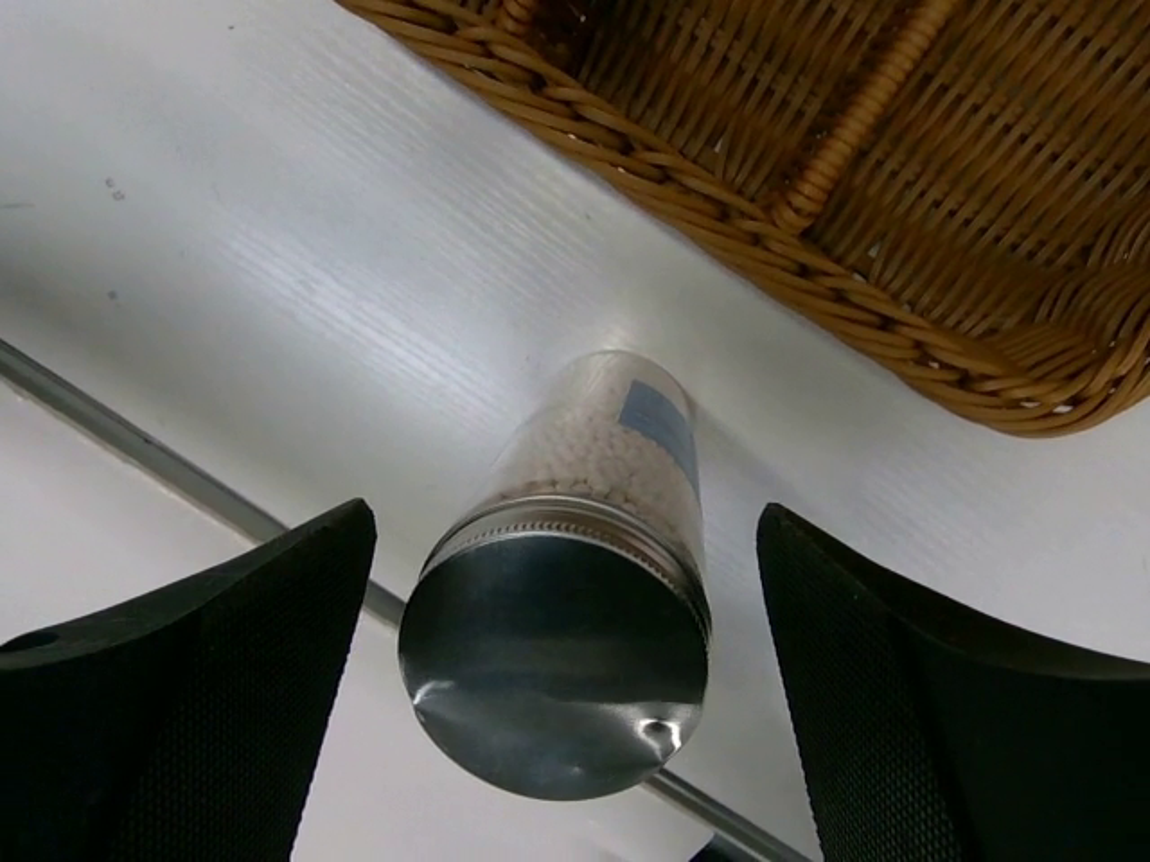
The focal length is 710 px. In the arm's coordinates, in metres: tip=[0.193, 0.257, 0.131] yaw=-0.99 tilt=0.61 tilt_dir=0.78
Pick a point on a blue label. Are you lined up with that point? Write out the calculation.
Blue label: at (649, 413)
Where the gripper would land if it went straight down: (563, 516)
Gap right in the picture ~ 0.015 m
Gap up in the picture ~ 0.010 m
Picture right, in the arm's axes = (cos(yaw), sin(yaw)) = (cos(-0.99), sin(-0.99)) = (0.549, -0.836)
Picture up, in the arm's axes = (-sin(yaw), cos(yaw)) = (0.836, 0.549)
Move = gap right * picture right + gap up * picture up = 0.015 * (0.549, -0.836) + 0.010 * (0.836, 0.549) = (0.017, -0.007) m
New position = tip + move = (0.193, 0.257) + (0.017, -0.007) = (0.210, 0.250) m
Distance to move = sqrt(0.017**2 + (-0.007)**2) = 0.018 m
Lined up (within 0.02 m)? 0.018 < 0.02, so yes
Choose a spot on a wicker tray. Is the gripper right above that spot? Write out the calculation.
Wicker tray: at (920, 171)
Where the gripper would land if it went straight down: (563, 516)
Gap right in the picture ~ 0.095 m
Gap up in the picture ~ 0.077 m
Picture right, in the arm's axes = (cos(yaw), sin(yaw)) = (cos(-0.99), sin(-0.99)) = (0.549, -0.836)
Picture up, in the arm's axes = (-sin(yaw), cos(yaw)) = (0.836, 0.549)
Move = gap right * picture right + gap up * picture up = 0.095 * (0.549, -0.836) + 0.077 * (0.836, 0.549) = (0.117, -0.037) m
New position = tip + move = (0.193, 0.257) + (0.117, -0.037) = (0.310, 0.220) m
Distance to move = sqrt(0.117**2 + (-0.037)**2) = 0.123 m
Lined up (within 0.02 m)? 0.123 >= 0.02, so no
